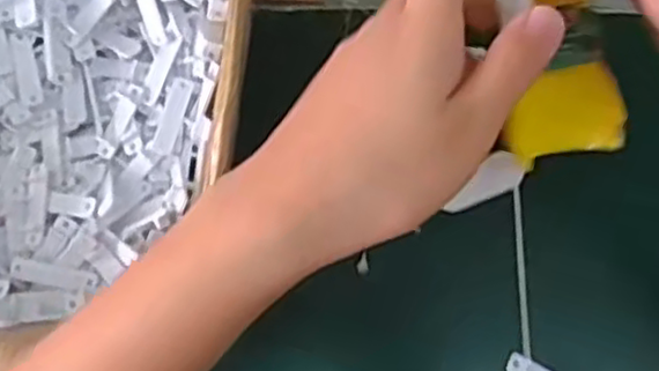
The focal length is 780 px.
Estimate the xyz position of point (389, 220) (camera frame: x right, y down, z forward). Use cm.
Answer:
(1.9, 1.1, 25.1)

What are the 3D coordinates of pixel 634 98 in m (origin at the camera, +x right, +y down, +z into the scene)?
(0.186, -0.053, 0.462)

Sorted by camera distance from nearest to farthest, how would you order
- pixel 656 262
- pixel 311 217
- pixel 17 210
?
pixel 311 217, pixel 17 210, pixel 656 262

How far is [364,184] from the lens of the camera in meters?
0.246

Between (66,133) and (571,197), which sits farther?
(571,197)

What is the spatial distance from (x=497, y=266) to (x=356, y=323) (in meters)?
0.075

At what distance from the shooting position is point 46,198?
0.363 meters

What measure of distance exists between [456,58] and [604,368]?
307mm

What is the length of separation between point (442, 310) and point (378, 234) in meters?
0.148

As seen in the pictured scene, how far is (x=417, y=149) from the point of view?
246mm

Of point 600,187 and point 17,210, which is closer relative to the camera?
point 17,210

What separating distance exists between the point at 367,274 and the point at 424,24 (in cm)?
16.4

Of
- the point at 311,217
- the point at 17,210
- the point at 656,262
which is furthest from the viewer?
the point at 656,262

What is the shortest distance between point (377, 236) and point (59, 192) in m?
0.180

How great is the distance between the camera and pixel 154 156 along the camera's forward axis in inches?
14.55

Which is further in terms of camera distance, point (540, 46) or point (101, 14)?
point (101, 14)

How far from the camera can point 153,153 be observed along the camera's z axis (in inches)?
14.54

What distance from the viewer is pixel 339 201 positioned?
0.806ft

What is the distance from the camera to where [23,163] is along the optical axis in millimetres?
362

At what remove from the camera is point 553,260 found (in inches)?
19.71

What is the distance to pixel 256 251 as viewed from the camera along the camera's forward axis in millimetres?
245

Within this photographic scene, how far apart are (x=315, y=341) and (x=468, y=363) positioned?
7.5cm

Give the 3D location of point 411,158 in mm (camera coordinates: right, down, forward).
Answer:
(26, -9, 246)
